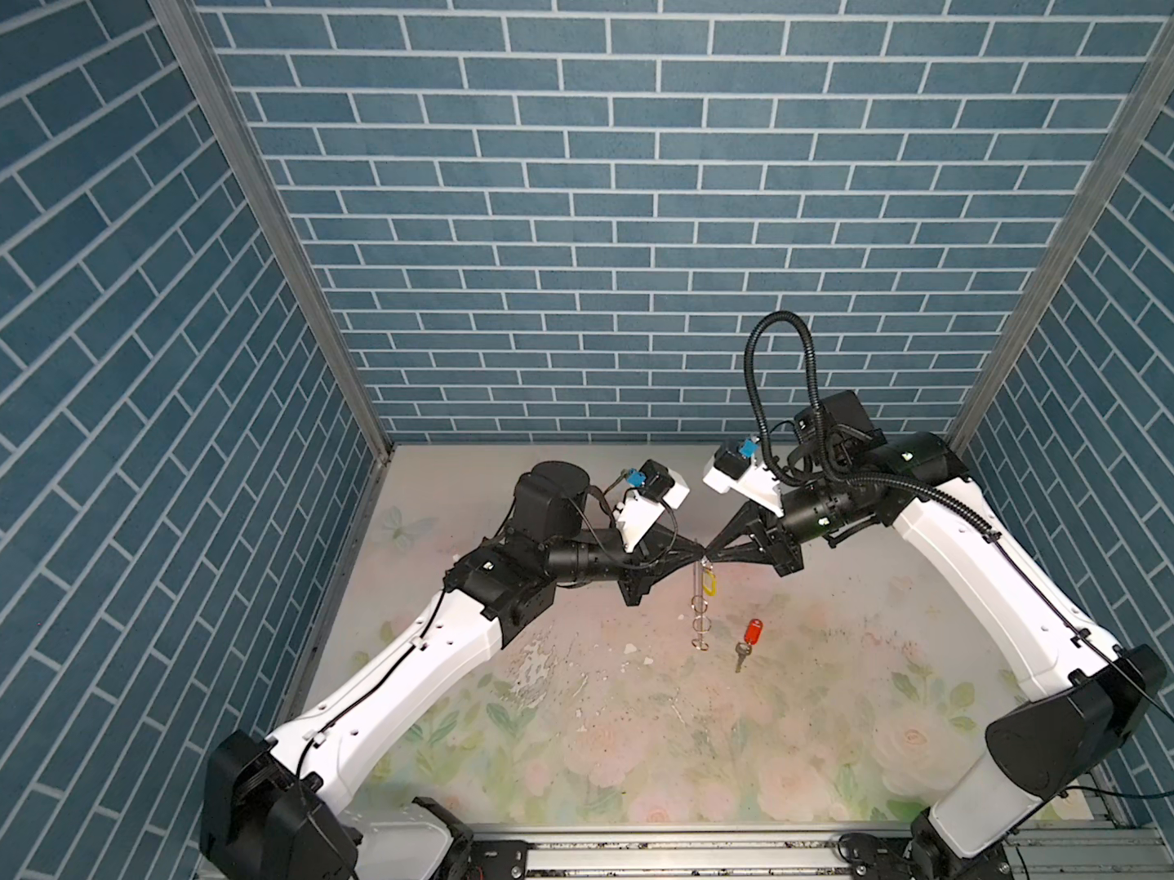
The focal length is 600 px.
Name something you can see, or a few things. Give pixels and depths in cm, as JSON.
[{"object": "key with red tag", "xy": [752, 634], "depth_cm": 96.5}]
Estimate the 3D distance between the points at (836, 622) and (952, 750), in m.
0.237
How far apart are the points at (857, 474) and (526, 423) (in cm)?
82.4
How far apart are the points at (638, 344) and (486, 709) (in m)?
0.661
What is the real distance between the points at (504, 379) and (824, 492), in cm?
72.7
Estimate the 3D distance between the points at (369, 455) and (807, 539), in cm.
97.3
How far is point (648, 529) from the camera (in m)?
0.614
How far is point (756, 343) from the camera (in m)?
0.614
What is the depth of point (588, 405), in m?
1.196
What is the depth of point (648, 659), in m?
0.941
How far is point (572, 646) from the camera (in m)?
0.953
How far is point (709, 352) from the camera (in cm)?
109.8
